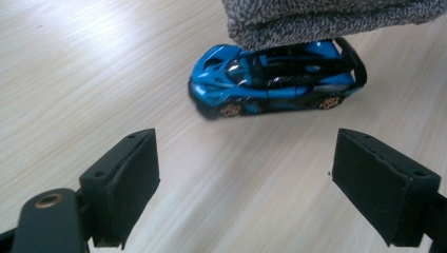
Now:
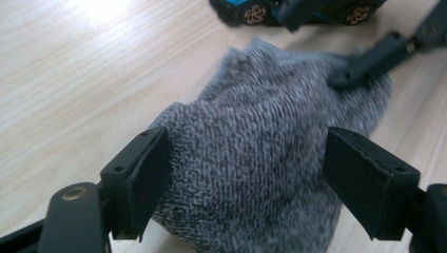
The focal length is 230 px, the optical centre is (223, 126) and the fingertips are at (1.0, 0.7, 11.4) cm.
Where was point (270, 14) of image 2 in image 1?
[245, 108]
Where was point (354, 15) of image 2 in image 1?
[326, 102]
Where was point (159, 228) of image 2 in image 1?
out of view
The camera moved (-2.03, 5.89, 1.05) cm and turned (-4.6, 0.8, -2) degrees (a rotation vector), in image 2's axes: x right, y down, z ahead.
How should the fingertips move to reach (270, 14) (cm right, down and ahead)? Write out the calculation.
Match in image 1: (245, 108)
Lens distortion: small
With the camera's turn undone = (245, 108) rotated by (4.6, -0.8, 2) degrees = (243, 90)
Shift in y = 90 − 14 = 76 px
Pixels from centre = 90 − 126 = -36 px
Depth = (focal length × move down − pixels from centre × move ahead) ÷ shift = (230 × 5.89 − (-36) × 1.05) ÷ 76 = (1354.7 − (-37.8)) ÷ 76 = 1392.5 ÷ 76 = 18.3 cm
Right of the camera = (x − centre x) × depth ÷ focal length = (270 − 223) × 18.3 ÷ 230 = 3.7 cm
Down from the camera = (y − centre y) × depth ÷ focal length = (14 − 126) × 18.3 ÷ 230 = -8.9 cm
From the fingertips = (right, down, depth) − fingertips = (3.7, -8.9, 18.3) − (1.0, 0.7, 11.4) = (2.7, -9.6, 6.9) cm
Between the fingers? no
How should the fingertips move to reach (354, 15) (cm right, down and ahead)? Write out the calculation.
Match in image 1: (326, 102)
Lens distortion: small
With the camera's turn undone = (326, 102) rotated by (4.6, -0.8, 2) degrees = (324, 87)
Shift in y = 87 − 15 = 72 px
Pixels from centre = 87 − 126 = -39 px
Depth = (focal length × move down − pixels from centre × move ahead) ÷ shift = (230 × 5.89 − (-39) × 1.05) ÷ 72 = (1354.7 − (-40.95)) ÷ 72 = 1395.65 ÷ 72 = 19.4 cm
Right of the camera ≈ 11.2 cm
Down from the camera ≈ -9.5 cm
From the fingertips = (right, down, depth) − fingertips = (11.2, -9.5, 19.4) − (1.0, 0.7, 11.4) = (10.2, -10.2, 8.0) cm
Between the fingers? no
